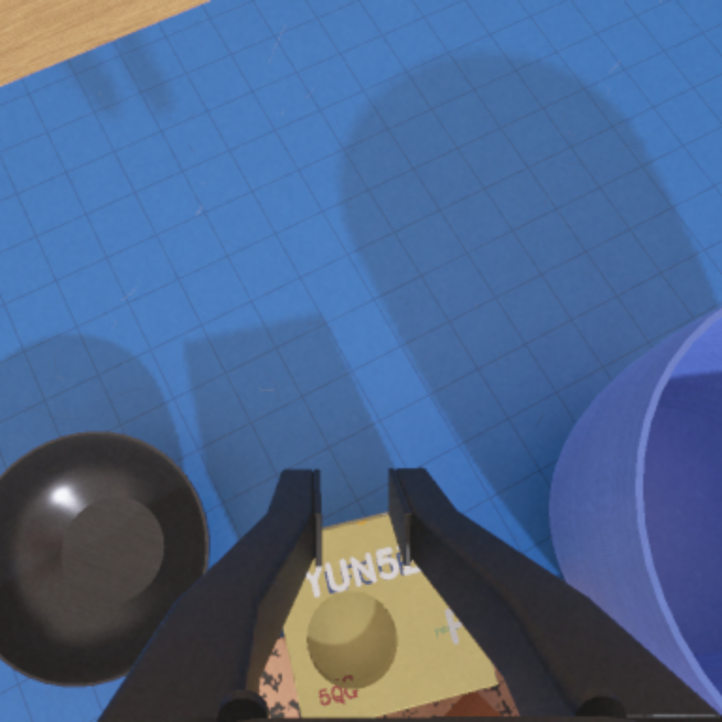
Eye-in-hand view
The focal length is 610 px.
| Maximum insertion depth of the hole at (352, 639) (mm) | 9 |
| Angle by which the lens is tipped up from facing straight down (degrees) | 16 |
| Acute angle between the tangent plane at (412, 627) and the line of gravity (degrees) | 90 |
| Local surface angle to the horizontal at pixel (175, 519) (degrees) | 35 |
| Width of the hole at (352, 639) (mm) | 32 |
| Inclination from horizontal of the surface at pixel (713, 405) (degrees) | 68 |
